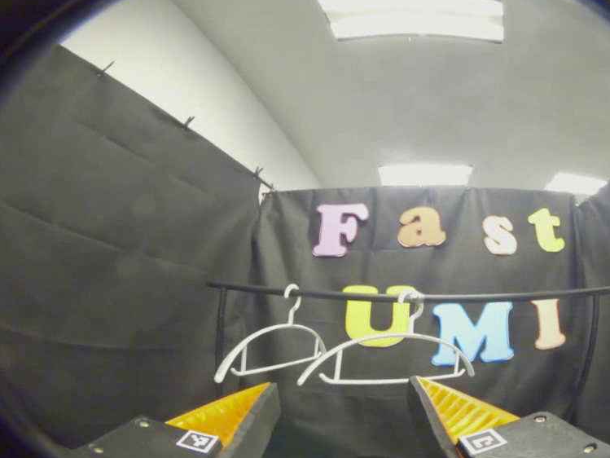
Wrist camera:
<question>Tell me the distance from the viewpoint to the surface at (242, 279). I need it in m. Leave out the unit.</question>
<answer>1.34</answer>
<question>dist the surface at (242, 279) to the surface at (427, 230)? I need it in m. Leave out the unit.</question>
<answer>1.01</answer>
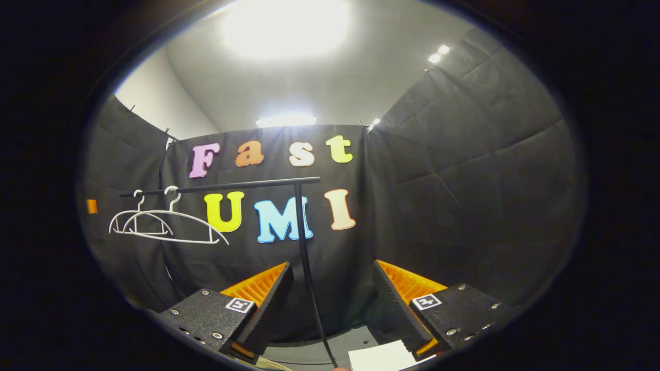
<question>Tell me the distance from the viewpoint to the surface at (349, 98). I need it in m. Leave out the unit.</question>
<answer>2.59</answer>
<question>dist the surface at (222, 240) to the surface at (227, 197)? I need it in m. Leave out the unit.</question>
<answer>0.37</answer>
